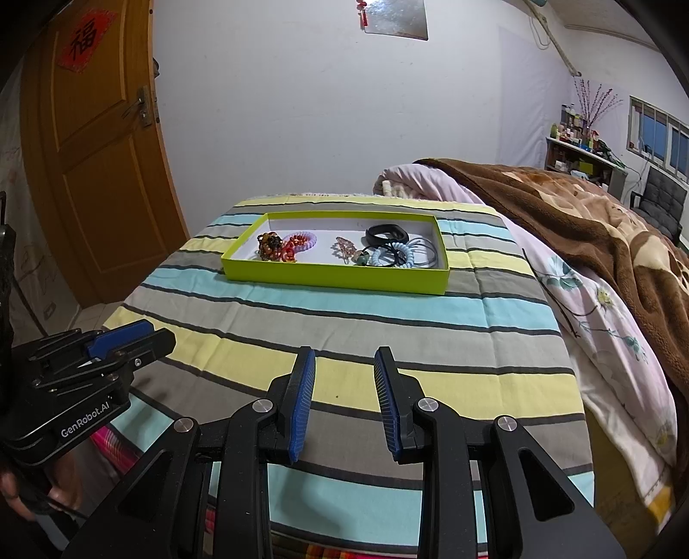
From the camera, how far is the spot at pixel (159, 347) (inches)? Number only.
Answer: 5.6
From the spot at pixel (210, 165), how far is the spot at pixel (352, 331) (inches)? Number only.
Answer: 53.4
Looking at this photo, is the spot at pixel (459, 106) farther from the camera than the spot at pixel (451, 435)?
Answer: yes
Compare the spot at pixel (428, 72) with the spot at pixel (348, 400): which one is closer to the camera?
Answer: spot at pixel (348, 400)
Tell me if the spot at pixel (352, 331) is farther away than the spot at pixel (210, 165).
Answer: no
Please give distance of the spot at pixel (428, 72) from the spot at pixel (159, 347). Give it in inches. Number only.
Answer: 67.9
